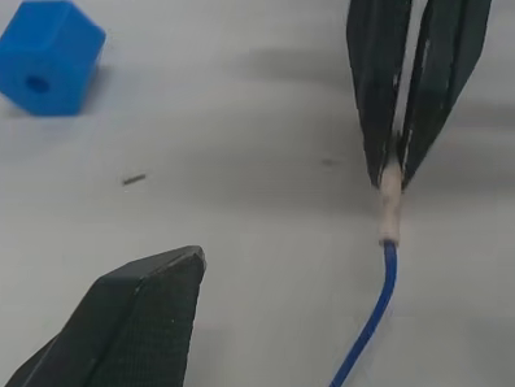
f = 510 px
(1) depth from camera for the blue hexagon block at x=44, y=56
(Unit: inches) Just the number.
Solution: 6.6
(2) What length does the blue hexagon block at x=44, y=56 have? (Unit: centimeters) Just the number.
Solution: 4.1
